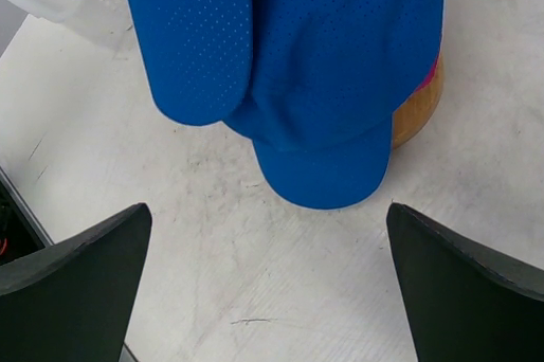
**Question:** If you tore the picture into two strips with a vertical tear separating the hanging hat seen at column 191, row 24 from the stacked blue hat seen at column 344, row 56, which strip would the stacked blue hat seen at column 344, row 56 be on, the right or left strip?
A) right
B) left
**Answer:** A

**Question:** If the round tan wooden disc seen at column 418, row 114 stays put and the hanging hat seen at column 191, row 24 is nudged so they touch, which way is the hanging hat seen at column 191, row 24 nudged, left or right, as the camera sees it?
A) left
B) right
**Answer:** B

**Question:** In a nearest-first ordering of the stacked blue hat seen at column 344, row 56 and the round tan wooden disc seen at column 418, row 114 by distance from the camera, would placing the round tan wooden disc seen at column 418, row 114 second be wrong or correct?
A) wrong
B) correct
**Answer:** B

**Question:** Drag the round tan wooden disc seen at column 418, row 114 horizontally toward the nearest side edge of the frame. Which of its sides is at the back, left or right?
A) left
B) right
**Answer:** A

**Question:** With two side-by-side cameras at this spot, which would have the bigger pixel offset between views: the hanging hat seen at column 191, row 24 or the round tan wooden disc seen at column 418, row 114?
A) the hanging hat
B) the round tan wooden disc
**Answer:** A

